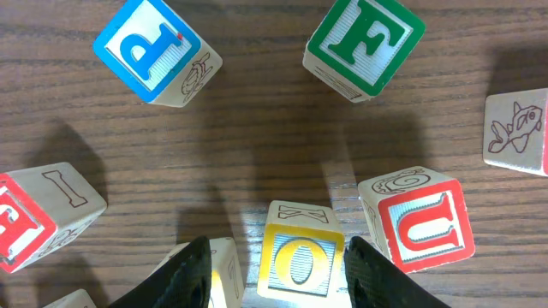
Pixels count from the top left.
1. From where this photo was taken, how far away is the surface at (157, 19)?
Approximately 0.09 m.
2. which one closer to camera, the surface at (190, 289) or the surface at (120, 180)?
The surface at (190, 289), by the look of it.
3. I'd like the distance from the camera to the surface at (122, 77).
The depth is 0.10 m.
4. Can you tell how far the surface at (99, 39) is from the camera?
Roughly 0.10 m from the viewpoint.
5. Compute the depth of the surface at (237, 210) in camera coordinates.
It's about 0.13 m away.
